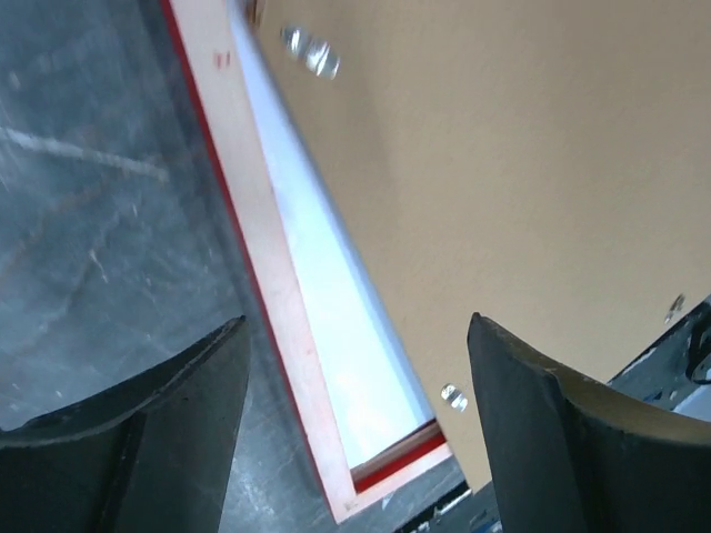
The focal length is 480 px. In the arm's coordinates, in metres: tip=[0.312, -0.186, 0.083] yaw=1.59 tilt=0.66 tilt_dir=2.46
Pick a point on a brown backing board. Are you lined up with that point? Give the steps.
Brown backing board: pixel (533, 132)
Spot straight below the gripper: (291, 259)
Error right in the picture: about 0.123 m
Error up in the picture: about 0.047 m
Picture right, in the arm's axes = (cos(yaw), sin(yaw)) = (cos(1.59), sin(1.59)) = (-0.019, 1.000)
Picture up, in the arm's axes = (-sin(yaw), cos(yaw)) = (-1.000, -0.019)
Move = error right * picture right + error up * picture up = 0.123 * (-0.019, 1.000) + 0.047 * (-1.000, -0.019) = (-0.049, 0.122) m
Goal = tip + move = (0.312, -0.186) + (-0.049, 0.122) = (0.263, -0.064) m
Length of the move = sqrt((-0.049)^2 + 0.122^2) = 0.131 m
Lined up (within 0.02 m)? 0.131 >= 0.02, so no
